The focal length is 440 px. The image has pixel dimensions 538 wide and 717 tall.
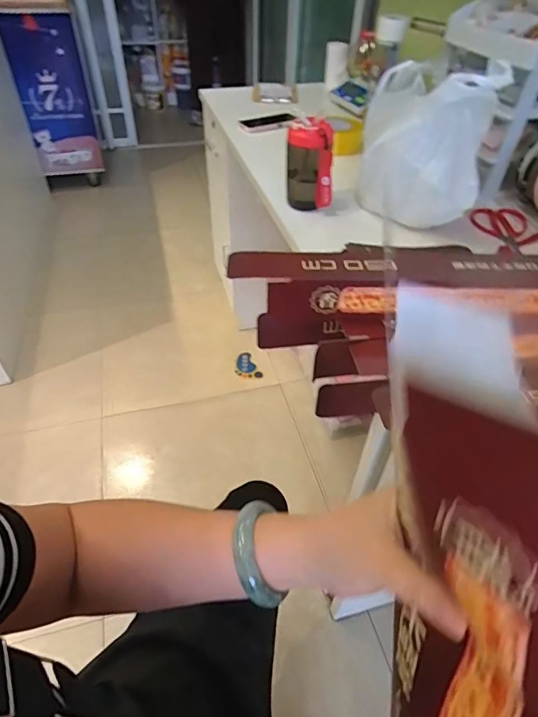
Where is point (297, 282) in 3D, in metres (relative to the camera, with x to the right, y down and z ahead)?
(0.033, -0.088, 0.506)

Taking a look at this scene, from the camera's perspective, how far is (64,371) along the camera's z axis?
159.3 cm

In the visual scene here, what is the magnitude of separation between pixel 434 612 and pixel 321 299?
0.357m

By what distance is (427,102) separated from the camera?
2.297 ft

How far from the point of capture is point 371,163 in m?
0.808

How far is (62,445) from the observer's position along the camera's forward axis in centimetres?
144.7

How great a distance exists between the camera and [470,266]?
52.6cm

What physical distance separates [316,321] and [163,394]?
3.550 feet

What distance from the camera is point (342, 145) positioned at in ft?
3.787

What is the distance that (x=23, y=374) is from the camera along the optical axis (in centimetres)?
174.2

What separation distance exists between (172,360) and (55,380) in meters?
0.414

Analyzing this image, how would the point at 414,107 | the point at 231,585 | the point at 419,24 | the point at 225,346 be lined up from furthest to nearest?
the point at 225,346 > the point at 419,24 > the point at 414,107 > the point at 231,585

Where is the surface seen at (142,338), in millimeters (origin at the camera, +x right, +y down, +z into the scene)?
(-519, -84, 1807)

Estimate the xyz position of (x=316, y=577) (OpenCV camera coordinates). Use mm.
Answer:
(32, 144, 289)

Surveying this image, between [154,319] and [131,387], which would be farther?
[154,319]

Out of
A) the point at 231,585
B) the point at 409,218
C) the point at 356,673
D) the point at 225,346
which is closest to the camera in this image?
the point at 231,585

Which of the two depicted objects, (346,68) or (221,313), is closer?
(346,68)

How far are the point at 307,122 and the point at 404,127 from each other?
17.5 cm

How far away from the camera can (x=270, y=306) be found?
53.2cm

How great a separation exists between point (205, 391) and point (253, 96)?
1.054 m

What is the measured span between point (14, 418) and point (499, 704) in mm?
1624

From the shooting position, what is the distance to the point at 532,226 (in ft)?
2.814

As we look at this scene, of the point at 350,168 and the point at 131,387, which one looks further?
the point at 131,387
